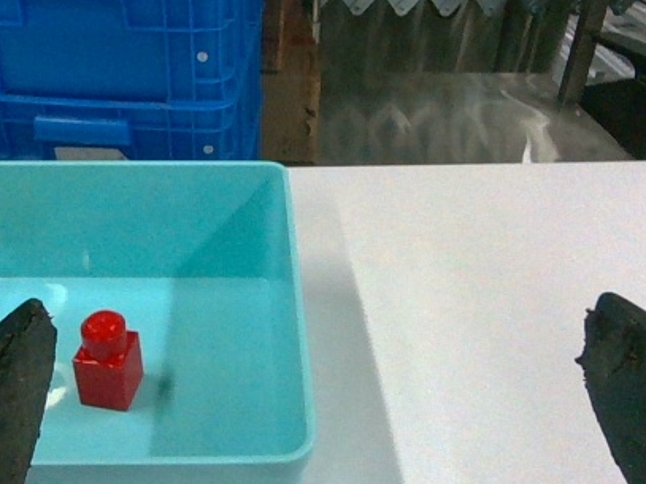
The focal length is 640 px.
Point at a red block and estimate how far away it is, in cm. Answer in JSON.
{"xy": [107, 362], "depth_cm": 36.6}
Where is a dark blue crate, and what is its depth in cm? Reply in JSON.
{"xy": [156, 24], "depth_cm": 63.3}
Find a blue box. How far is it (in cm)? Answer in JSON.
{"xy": [180, 246], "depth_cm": 47.7}
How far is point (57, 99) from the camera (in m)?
0.683
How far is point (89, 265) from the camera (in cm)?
48.3
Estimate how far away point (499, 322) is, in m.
0.460
